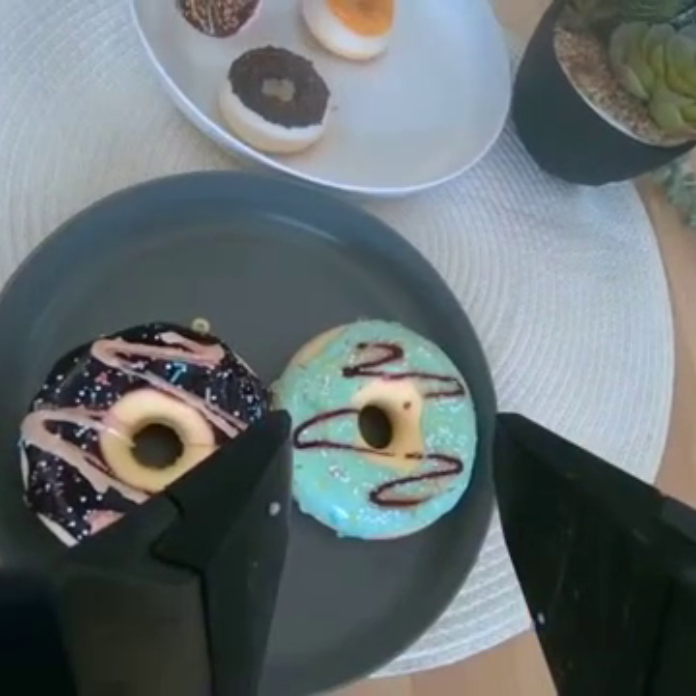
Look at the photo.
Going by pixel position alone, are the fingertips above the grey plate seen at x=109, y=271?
no
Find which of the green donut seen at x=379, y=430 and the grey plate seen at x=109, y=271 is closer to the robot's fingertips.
green donut
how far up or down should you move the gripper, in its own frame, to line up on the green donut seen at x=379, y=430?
61 mm down
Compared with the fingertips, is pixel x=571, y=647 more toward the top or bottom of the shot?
bottom
